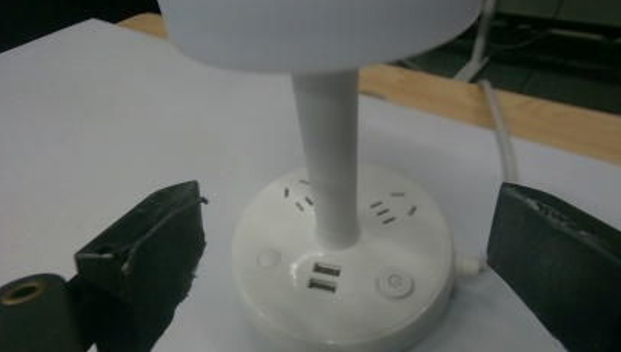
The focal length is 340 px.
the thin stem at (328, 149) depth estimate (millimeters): 129
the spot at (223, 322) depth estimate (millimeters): 180
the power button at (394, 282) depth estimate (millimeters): 154
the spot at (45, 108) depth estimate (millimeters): 373
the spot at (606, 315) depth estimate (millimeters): 60
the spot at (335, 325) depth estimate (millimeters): 144
